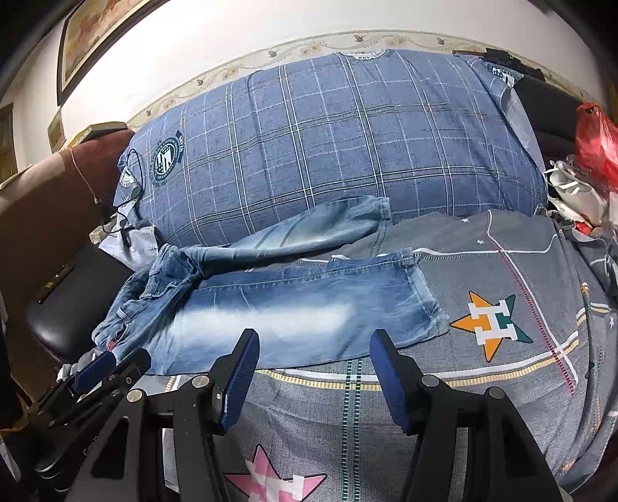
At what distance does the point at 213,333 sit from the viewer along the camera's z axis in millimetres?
299

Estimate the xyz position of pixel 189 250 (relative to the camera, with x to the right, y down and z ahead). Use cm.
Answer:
(-22.2, -4.2, 40.0)

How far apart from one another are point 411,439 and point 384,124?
21.16 inches

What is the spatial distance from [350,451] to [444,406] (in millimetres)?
146

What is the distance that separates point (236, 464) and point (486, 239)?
490 mm

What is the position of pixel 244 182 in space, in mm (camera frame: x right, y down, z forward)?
(-153, -213, 514)

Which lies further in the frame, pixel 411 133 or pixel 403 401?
pixel 411 133

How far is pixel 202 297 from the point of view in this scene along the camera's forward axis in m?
0.374

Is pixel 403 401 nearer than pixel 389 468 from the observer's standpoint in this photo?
Yes

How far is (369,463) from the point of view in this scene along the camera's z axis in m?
0.143

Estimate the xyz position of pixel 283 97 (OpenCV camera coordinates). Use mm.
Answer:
(-61, -410, 443)

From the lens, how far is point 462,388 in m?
0.170

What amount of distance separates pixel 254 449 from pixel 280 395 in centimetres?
6.3

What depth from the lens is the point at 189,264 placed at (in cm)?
41.5

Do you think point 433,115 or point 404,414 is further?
point 433,115

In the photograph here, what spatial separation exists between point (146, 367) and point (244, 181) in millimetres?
469

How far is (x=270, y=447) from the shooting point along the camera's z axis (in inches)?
6.78

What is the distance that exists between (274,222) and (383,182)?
259 millimetres

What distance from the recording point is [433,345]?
21.6 cm

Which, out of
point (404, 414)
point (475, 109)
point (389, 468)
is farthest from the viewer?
point (475, 109)

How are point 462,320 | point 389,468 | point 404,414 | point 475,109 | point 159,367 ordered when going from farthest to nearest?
point 475,109, point 159,367, point 462,320, point 389,468, point 404,414

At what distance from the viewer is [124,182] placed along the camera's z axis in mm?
544

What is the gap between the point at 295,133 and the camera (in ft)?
1.522
